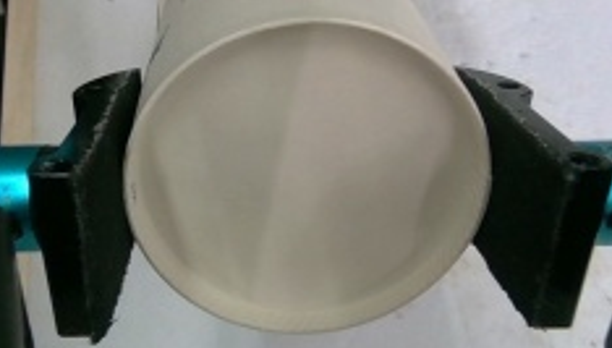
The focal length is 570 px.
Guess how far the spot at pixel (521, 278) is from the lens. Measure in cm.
It's 9 centimeters away.
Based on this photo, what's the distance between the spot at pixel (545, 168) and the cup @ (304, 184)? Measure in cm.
That's roughly 3 centimeters.
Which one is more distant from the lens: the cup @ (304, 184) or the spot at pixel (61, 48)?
The more distant is the spot at pixel (61, 48).
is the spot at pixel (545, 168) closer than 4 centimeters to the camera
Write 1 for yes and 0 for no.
0
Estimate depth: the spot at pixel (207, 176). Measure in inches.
I'd estimate 3 inches.
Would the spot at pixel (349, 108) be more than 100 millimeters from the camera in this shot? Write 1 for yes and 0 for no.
0
